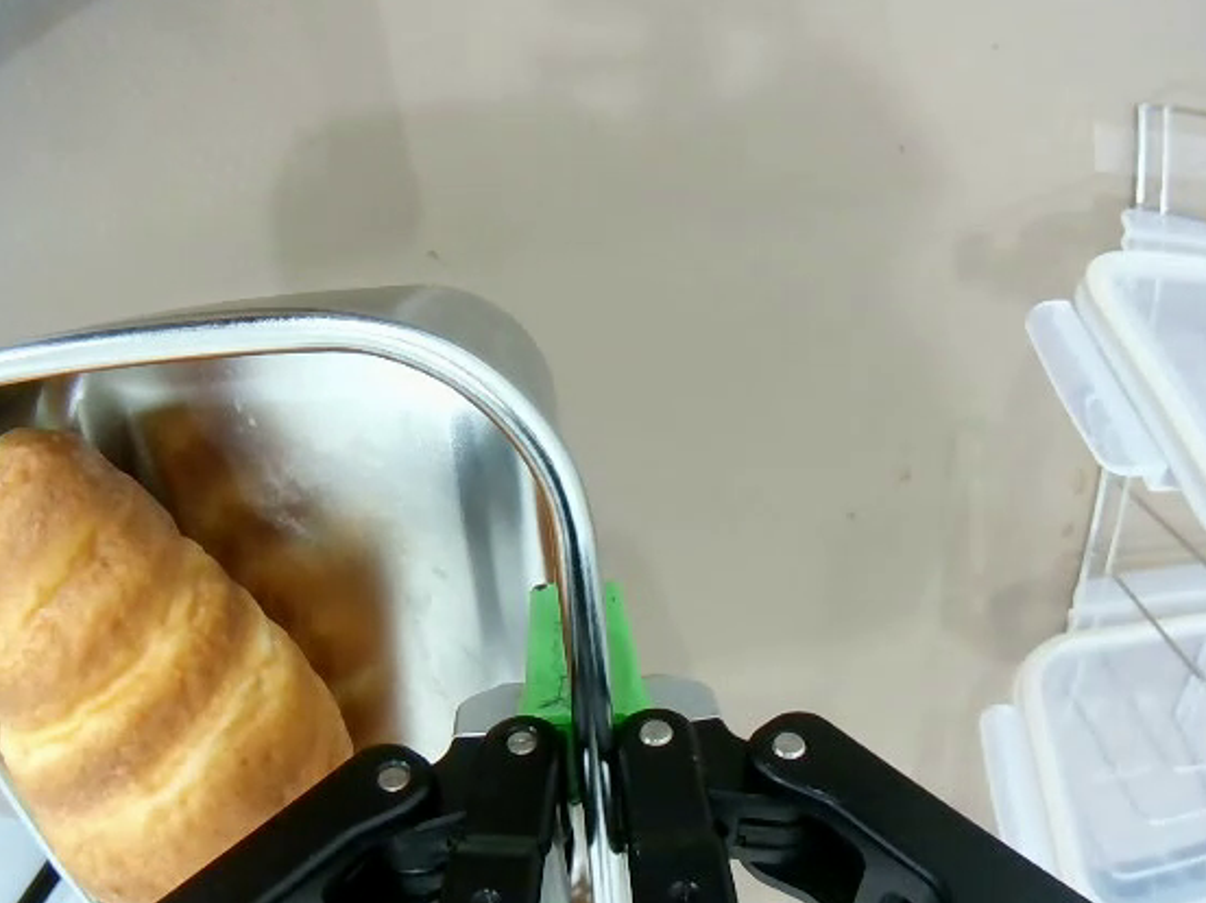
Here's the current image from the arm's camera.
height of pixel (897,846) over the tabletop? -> 21.6 cm.
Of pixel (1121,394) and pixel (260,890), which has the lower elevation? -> Pixel (1121,394).
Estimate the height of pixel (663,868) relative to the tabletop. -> 22.1 cm.
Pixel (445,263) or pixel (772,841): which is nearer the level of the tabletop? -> Pixel (445,263).
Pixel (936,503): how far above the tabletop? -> 0.0 cm.
